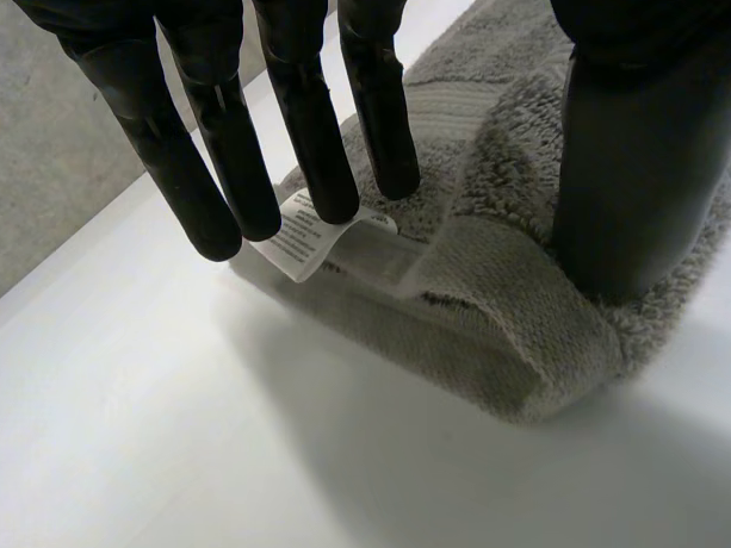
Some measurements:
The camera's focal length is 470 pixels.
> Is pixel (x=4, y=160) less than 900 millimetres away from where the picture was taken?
yes
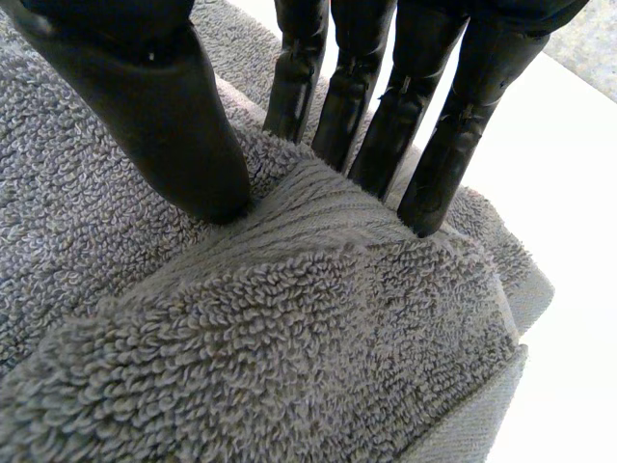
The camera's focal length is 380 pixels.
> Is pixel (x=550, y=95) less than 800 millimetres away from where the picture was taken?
yes
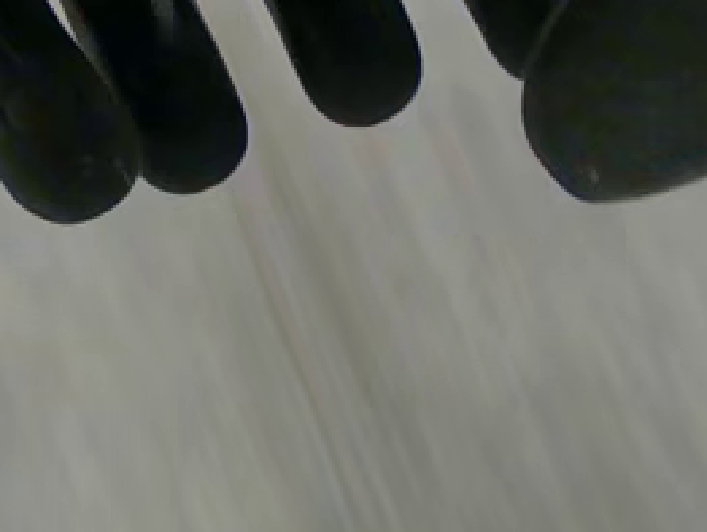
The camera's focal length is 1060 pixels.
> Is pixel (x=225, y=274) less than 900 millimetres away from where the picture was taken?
yes
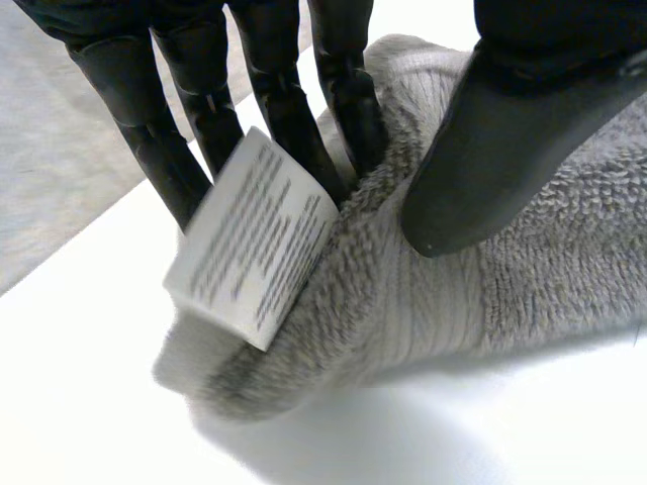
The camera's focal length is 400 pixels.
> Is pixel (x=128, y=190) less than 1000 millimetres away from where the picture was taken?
yes
